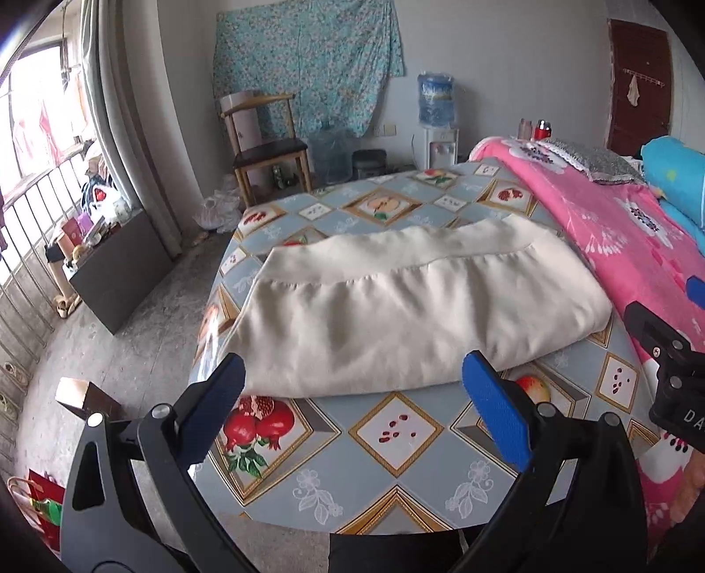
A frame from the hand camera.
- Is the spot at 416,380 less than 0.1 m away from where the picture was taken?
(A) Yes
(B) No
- B
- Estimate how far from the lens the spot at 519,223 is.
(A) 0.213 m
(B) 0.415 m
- B
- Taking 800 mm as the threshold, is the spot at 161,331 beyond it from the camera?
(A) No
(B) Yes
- B
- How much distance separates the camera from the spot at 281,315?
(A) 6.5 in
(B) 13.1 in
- B
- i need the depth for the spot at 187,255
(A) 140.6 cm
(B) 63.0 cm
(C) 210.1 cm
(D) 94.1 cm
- A
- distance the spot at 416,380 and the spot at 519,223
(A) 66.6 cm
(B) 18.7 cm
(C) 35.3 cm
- C
